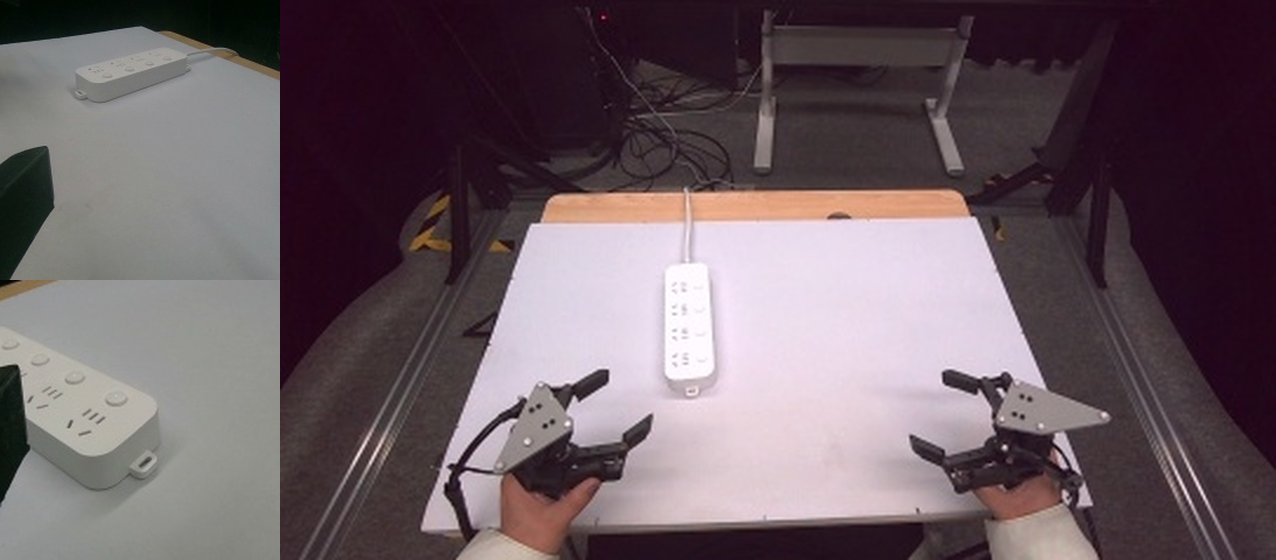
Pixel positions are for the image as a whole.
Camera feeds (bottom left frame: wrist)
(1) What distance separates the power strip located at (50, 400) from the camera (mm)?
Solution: That's 253 millimetres.
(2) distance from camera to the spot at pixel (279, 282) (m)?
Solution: Around 0.470 metres.
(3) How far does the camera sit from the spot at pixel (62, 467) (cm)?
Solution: Looks like 23.9 centimetres.
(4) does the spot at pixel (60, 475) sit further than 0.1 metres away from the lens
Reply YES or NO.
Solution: YES.
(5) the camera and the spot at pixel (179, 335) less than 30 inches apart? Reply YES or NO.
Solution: YES.
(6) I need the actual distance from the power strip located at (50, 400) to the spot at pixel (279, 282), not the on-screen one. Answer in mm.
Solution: Around 369 millimetres, point to point.
